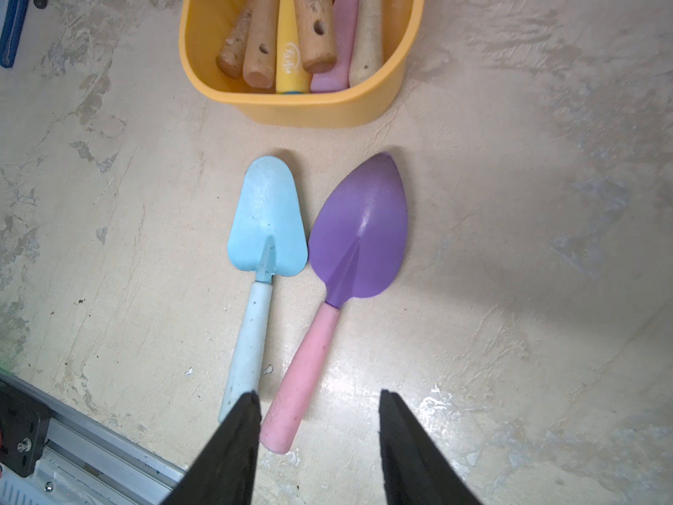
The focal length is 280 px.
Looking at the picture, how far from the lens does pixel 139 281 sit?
27.7cm

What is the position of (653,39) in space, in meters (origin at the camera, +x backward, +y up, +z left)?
(-0.196, 0.128, -0.203)

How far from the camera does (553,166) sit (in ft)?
0.671

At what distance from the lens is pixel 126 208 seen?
0.933 ft

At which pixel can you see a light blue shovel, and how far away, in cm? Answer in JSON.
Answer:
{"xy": [268, 219], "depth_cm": 24.3}

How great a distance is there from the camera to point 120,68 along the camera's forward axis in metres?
0.293

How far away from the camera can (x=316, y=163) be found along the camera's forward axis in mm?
243

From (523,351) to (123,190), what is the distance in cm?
38.4

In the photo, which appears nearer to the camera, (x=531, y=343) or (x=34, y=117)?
(x=531, y=343)

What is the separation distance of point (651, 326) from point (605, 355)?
0.030m

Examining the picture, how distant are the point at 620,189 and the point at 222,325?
0.311 m

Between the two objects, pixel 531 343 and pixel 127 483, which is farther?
pixel 127 483

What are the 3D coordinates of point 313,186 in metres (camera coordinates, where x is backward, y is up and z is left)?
(-0.243, 0.053, 0.021)

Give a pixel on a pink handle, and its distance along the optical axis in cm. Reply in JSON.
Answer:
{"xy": [302, 379], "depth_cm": 20.8}

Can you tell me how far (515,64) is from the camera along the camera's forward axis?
21.2 cm

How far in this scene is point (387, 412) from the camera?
0.088 m

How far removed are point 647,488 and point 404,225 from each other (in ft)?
0.681

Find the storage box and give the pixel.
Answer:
[302, 110]

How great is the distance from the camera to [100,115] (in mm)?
297

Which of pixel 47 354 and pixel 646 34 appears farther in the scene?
pixel 47 354
